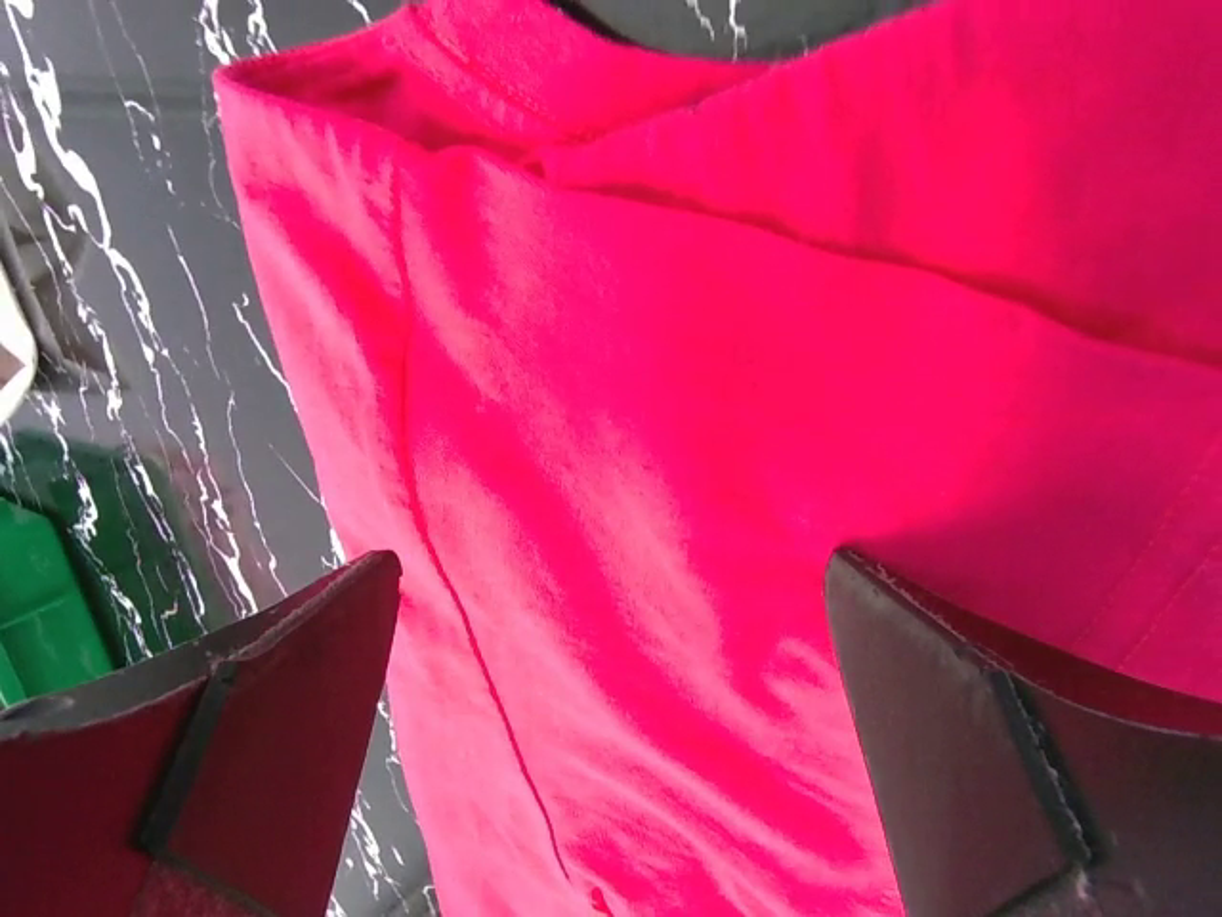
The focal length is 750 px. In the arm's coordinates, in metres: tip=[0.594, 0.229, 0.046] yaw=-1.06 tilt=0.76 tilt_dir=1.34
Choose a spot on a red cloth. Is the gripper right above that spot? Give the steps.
Red cloth: pixel (642, 329)
Spot straight below the gripper: (649, 536)
Gap right in the image ~ -0.001 m
Gap up in the image ~ 0.044 m
Image right, in the arm's axes = (cos(yaw), sin(yaw)) = (cos(-1.06), sin(-1.06)) = (0.489, -0.872)
Image up, in the arm's axes = (-sin(yaw), cos(yaw)) = (0.872, 0.489)
Move = gap right * image right + gap up * image up = -0.001 * (0.489, -0.872) + 0.044 * (0.872, 0.489) = (0.038, 0.022) m
New position = tip + move = (0.594, 0.229) + (0.038, 0.022) = (0.632, 0.251) m
Length of the move = sqrt(0.038**2 + 0.022**2) = 0.044 m
Lined up (within 0.02 m)? 0.044 >= 0.02, so no
